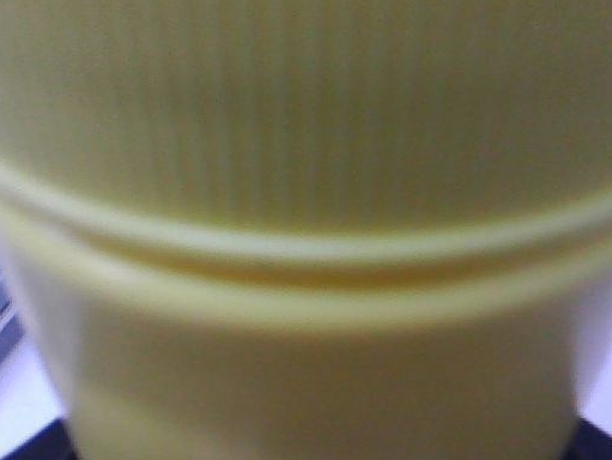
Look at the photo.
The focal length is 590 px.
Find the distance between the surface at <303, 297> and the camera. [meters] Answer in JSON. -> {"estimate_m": 0.071}
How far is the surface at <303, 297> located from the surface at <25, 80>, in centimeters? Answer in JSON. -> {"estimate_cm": 3.8}
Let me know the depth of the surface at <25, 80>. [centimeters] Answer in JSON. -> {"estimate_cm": 5.9}
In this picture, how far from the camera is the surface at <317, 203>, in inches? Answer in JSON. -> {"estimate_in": 2.9}
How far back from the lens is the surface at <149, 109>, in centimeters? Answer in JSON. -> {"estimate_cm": 6.6}
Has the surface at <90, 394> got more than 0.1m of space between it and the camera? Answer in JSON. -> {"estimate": false}
